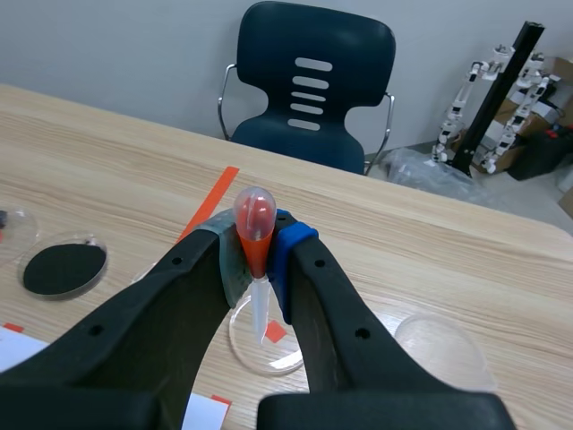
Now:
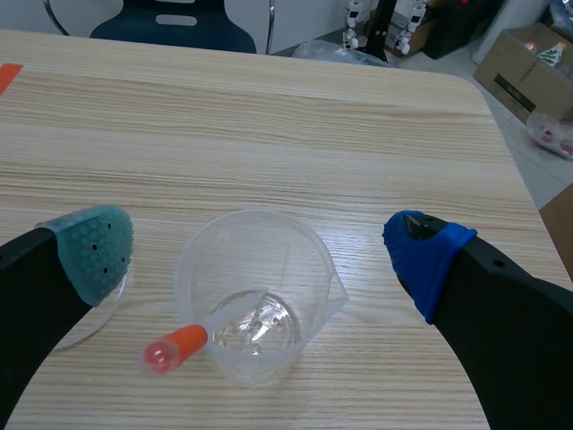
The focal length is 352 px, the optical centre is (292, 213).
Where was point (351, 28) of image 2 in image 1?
[441, 143]
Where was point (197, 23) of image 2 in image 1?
[319, 129]
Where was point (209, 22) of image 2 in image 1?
[329, 130]
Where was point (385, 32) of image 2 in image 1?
[473, 151]
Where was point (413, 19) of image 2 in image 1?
[501, 144]
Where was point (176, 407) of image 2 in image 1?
out of view
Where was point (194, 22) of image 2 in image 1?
[317, 128]
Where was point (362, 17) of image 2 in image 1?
[453, 134]
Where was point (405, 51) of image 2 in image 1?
[490, 171]
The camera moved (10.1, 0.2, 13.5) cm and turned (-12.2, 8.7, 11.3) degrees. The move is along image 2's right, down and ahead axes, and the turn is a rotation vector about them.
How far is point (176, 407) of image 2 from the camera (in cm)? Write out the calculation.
In image 1: out of view, so can't triangulate
Depth ≈ 21.1 cm
